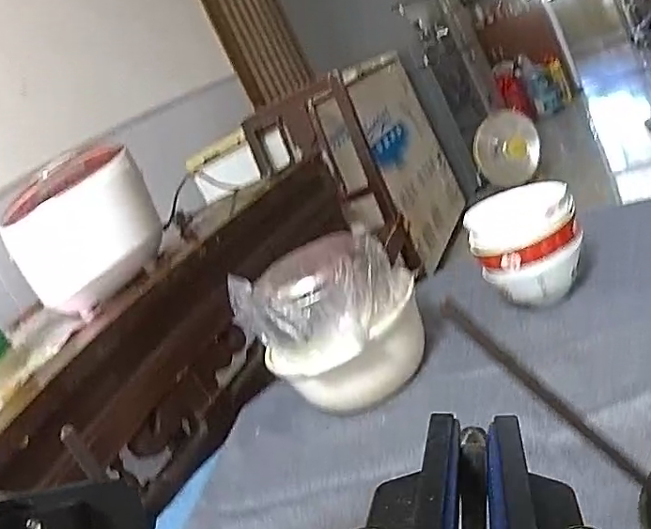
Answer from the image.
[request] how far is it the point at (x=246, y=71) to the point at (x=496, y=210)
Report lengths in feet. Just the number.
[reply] 7.7
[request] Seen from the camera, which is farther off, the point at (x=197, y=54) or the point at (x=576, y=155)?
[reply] point at (x=576, y=155)
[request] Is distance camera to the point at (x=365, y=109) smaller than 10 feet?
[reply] Yes
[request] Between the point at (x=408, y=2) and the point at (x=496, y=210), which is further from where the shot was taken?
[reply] point at (x=408, y=2)
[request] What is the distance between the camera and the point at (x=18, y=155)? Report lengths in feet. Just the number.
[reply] 5.3
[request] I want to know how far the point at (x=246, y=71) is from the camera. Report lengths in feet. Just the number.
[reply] 8.8
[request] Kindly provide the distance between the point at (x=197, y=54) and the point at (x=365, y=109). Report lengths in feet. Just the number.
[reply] 2.8
